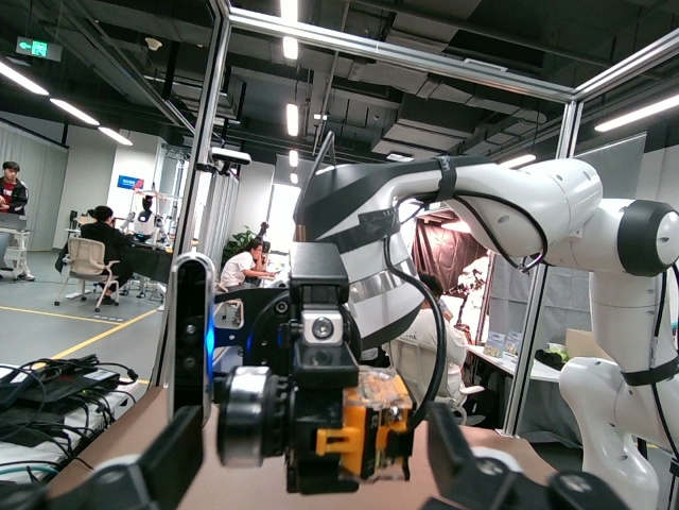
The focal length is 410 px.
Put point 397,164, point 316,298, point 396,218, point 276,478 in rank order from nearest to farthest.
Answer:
point 316,298
point 396,218
point 397,164
point 276,478

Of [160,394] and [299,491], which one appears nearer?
[299,491]

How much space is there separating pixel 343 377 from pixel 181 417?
56 mm

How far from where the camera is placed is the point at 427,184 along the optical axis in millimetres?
398

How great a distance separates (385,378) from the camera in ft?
0.52

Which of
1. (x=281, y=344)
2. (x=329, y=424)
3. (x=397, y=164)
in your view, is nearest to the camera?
(x=329, y=424)

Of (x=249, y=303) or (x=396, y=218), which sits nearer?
(x=249, y=303)

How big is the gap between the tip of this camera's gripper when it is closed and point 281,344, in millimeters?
47

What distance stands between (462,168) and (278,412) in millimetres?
340

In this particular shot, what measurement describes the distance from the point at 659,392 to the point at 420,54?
1.06 m

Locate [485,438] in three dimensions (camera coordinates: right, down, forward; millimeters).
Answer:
(472, 591, 1352)

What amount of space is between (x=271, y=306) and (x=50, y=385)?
105.9 centimetres

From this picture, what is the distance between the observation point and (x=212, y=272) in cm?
17.5

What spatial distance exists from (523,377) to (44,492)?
1.54 meters

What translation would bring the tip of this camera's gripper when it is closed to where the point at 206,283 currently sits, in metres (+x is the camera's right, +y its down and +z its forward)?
(-0.047, -0.052, 0.008)

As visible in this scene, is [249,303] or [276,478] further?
[276,478]

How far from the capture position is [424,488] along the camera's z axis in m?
0.96

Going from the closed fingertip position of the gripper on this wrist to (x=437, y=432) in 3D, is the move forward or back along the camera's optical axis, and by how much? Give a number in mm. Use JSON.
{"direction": "back", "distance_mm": 34}

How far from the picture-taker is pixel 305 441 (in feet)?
0.45

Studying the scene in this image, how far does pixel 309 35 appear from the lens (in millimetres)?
1212

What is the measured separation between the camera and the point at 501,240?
0.44m

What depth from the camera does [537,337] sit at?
142.2 centimetres

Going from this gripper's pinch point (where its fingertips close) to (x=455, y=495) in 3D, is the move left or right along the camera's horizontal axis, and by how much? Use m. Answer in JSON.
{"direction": "right", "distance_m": 0.037}

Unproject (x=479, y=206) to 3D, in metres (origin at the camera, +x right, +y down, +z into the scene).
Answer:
(0.143, -0.055, 0.431)

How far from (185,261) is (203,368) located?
4.4 centimetres

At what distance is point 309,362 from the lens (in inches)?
5.66

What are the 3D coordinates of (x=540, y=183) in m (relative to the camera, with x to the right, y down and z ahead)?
(0.209, -0.080, 0.432)
